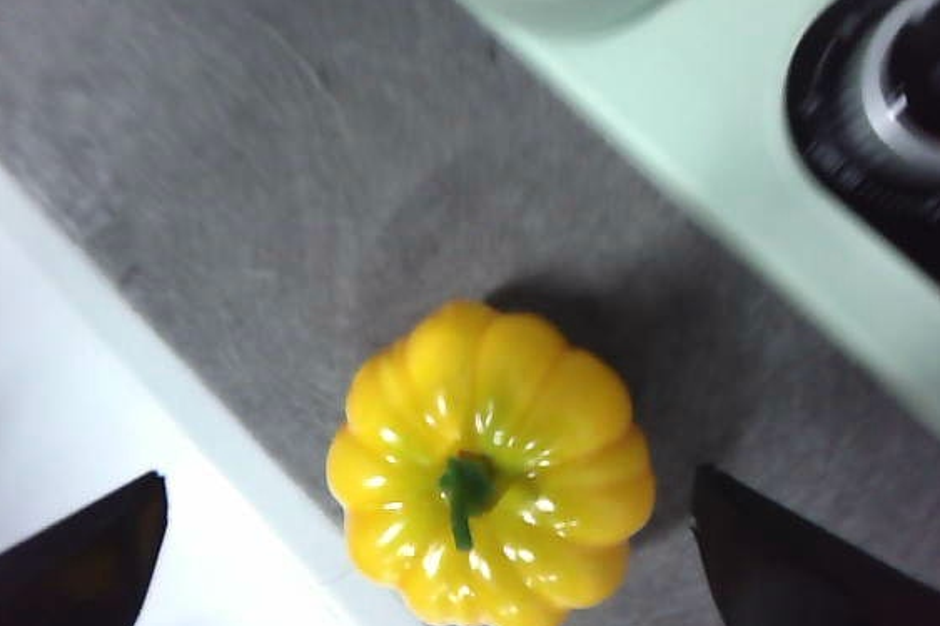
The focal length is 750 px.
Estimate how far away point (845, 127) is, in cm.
13.5
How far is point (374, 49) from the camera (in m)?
0.226
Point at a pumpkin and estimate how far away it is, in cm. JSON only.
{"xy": [491, 468], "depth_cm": 17.7}
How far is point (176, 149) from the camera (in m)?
0.249
